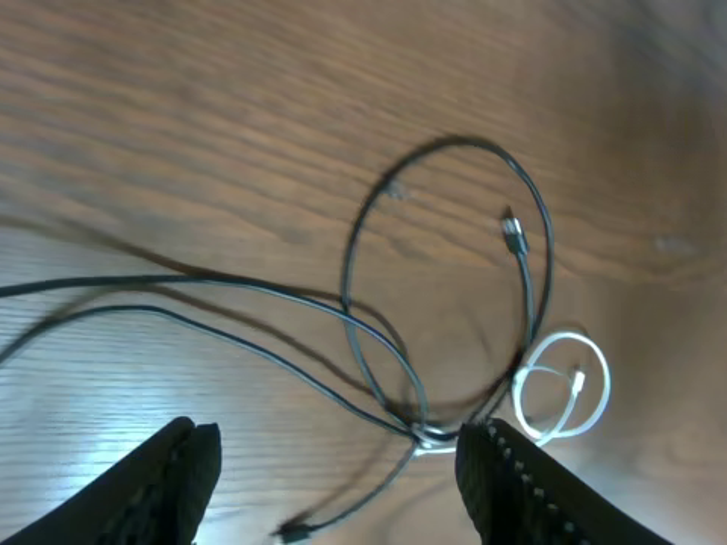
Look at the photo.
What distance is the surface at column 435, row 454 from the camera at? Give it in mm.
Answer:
404 mm
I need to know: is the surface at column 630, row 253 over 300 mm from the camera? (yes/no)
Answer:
yes
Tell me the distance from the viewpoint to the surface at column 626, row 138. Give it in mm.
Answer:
439 mm
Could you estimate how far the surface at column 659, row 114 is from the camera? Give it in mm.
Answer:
456 mm
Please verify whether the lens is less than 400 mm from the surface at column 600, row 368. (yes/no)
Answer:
no
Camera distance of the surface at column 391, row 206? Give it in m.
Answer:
0.332 m
